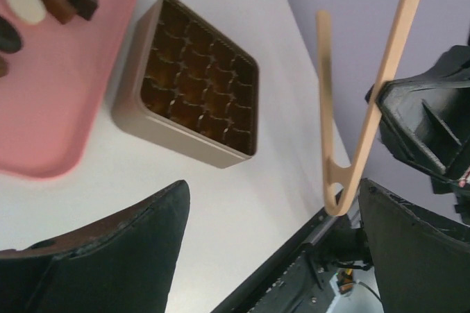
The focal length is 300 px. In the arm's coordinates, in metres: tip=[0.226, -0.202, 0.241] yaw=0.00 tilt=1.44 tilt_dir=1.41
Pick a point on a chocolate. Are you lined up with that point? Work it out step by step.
Chocolate: pixel (59, 7)
Where the gripper would land, going straight down: (88, 242)
Error right in the picture ≈ -0.097 m
Error up in the picture ≈ 0.223 m
Picture right, in the arm's axes = (cos(yaw), sin(yaw)) = (cos(0.00), sin(0.00)) = (1.000, 0.000)
Picture up, in the arm's axes = (-sin(yaw), cos(yaw)) = (0.000, 1.000)
Move = error right * picture right + error up * picture up = -0.097 * (1.000, 0.000) + 0.223 * (0.000, 1.000) = (-0.097, 0.223) m
New position = tip + move = (0.226, -0.202) + (-0.097, 0.223) = (0.129, 0.021) m
Distance to move = sqrt((-0.097)^2 + 0.223^2) = 0.243 m
Lined up (within 0.02 m)? 0.243 >= 0.02, so no
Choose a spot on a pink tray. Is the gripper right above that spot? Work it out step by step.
Pink tray: pixel (40, 103)
Where the gripper would land, going straight down: (88, 242)
Error right in the picture ≈ -0.077 m
Error up in the picture ≈ 0.119 m
Picture right, in the arm's axes = (cos(yaw), sin(yaw)) = (cos(0.00), sin(0.00)) = (1.000, 0.000)
Picture up, in the arm's axes = (-sin(yaw), cos(yaw)) = (0.000, 1.000)
Move = error right * picture right + error up * picture up = -0.077 * (1.000, 0.000) + 0.119 * (0.000, 1.000) = (-0.077, 0.119) m
New position = tip + move = (0.226, -0.202) + (-0.077, 0.119) = (0.149, -0.083) m
Distance to move = sqrt((-0.077)^2 + 0.119^2) = 0.142 m
Lined up (within 0.02 m)? 0.142 >= 0.02, so no
